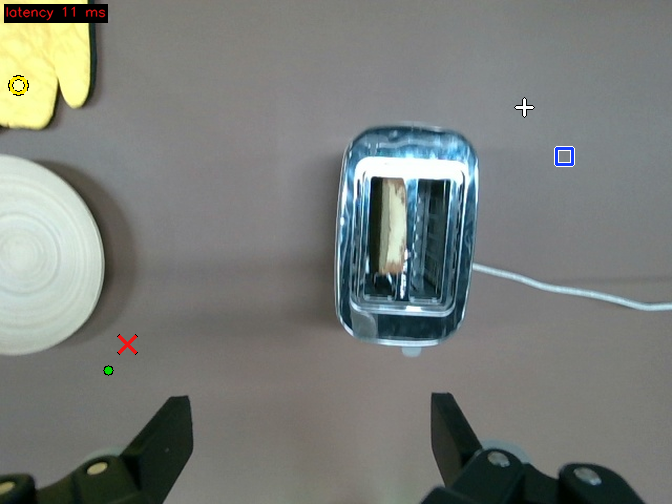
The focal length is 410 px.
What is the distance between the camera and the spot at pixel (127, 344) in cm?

About 66.7 centimeters.

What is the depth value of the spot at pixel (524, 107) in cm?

About 60.2 centimeters.

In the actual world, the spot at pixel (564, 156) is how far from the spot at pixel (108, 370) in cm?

About 80.4 centimeters.

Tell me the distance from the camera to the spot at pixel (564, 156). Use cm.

About 61.0 centimeters.

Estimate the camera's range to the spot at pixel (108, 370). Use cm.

About 67.3 centimeters.

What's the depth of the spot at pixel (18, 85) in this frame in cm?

About 58.9 centimeters.

